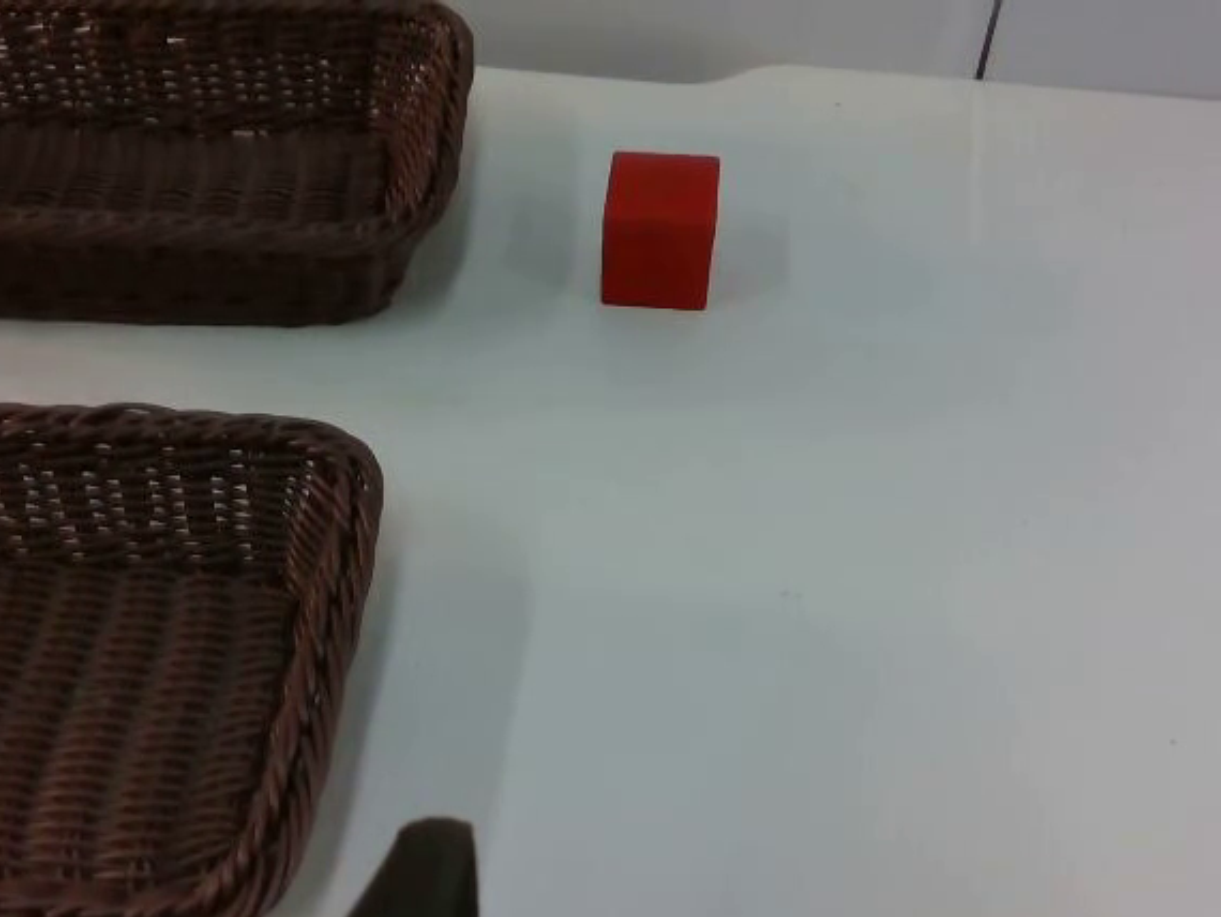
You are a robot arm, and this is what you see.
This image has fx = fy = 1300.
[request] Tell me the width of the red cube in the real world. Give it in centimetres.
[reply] 4.7 cm
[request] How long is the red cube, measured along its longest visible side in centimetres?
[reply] 6.7 cm
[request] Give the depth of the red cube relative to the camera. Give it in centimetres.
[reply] 57.2 cm
